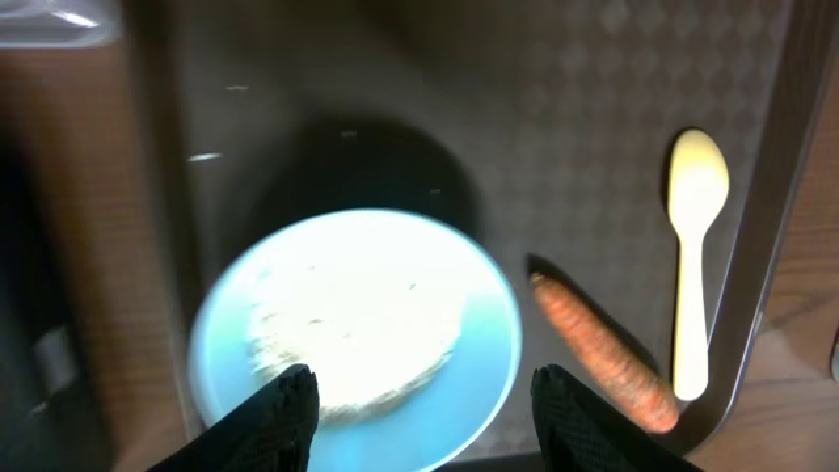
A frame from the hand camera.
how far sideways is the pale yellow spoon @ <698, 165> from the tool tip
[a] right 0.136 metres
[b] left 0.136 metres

a

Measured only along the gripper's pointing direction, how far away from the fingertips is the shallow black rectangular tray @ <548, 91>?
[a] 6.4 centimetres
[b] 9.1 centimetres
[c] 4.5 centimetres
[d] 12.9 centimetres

d

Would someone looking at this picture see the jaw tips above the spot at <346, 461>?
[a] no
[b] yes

b

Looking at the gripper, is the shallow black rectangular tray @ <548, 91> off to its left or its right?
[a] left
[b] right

b

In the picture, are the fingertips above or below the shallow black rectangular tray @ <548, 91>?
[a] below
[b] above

a

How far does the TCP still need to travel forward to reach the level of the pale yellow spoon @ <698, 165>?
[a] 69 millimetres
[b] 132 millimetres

b

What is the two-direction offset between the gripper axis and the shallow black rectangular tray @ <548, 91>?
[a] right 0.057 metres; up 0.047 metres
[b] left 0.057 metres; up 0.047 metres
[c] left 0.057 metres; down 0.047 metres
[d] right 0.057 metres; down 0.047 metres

a

